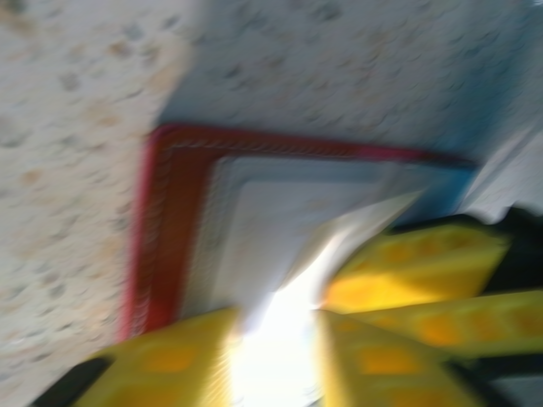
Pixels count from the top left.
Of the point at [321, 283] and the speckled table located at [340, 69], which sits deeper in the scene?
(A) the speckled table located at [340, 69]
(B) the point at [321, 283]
(B) the point at [321, 283]
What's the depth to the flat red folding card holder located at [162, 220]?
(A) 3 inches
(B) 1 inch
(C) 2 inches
(A) 3 inches
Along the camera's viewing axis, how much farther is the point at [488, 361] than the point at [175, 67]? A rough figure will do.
1 inch
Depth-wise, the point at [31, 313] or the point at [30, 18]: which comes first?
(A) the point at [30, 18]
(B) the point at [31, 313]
(A) the point at [30, 18]
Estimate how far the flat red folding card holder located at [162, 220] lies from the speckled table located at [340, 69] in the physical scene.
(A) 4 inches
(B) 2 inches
(B) 2 inches
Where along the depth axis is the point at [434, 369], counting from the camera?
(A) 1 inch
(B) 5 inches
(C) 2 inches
(C) 2 inches
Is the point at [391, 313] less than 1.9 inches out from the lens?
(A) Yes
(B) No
(B) No
